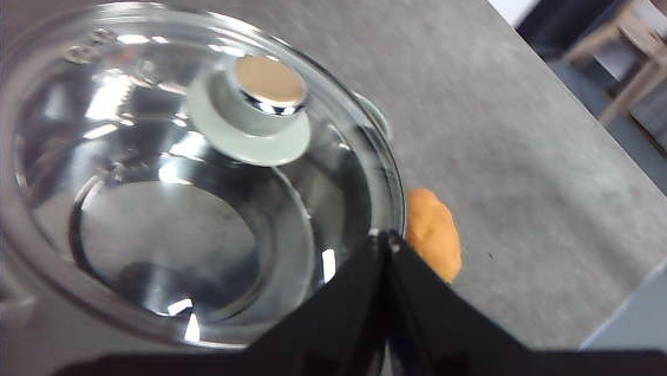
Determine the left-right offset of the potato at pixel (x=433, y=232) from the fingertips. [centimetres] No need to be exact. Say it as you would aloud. right: four centimetres
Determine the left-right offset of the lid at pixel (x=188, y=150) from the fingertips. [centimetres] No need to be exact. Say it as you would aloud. left: fifteen centimetres
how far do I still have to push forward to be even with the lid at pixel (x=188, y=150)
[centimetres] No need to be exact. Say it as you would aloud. twenty-seven centimetres
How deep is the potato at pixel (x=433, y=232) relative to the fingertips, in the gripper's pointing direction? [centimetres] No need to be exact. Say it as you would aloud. thirty-one centimetres
